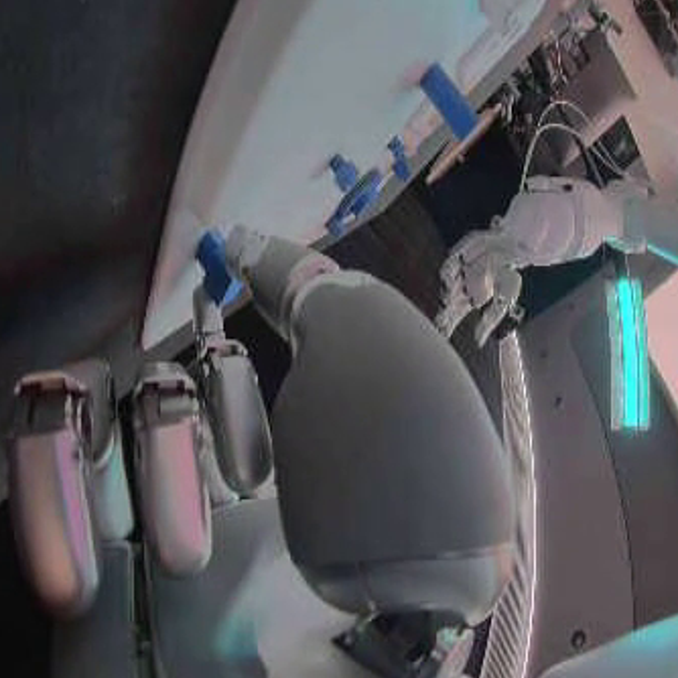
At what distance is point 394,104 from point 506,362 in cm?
315.2

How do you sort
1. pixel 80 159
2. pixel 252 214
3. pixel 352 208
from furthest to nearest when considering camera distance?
pixel 352 208 → pixel 252 214 → pixel 80 159

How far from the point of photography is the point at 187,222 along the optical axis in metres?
0.096

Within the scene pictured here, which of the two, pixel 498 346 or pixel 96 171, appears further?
pixel 498 346

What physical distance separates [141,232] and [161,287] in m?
0.037

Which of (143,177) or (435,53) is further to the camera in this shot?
(435,53)

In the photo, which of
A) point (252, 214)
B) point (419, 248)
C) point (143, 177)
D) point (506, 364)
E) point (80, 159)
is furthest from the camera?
point (506, 364)

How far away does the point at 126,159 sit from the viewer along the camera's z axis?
5.7 cm

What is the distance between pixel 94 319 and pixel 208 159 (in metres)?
0.086

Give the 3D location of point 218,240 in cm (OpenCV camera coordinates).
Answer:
(-5.5, -3.7, 11.6)

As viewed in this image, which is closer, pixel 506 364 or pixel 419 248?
pixel 419 248

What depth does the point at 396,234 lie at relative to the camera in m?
1.889

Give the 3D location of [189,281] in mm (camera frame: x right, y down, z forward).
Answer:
(-84, -27, 138)

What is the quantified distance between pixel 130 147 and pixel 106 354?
119 millimetres

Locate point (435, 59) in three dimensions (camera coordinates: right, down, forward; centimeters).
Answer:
(5.9, -12.0, 11.8)

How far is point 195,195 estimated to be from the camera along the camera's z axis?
0.264 feet

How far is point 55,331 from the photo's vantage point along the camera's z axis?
0.074 metres

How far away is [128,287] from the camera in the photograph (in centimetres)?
10.3

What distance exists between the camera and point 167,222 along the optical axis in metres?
0.090

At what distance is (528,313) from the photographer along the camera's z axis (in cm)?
282.9

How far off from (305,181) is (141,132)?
85 mm

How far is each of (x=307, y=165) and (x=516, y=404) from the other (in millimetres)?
2736

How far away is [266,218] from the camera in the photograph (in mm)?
127
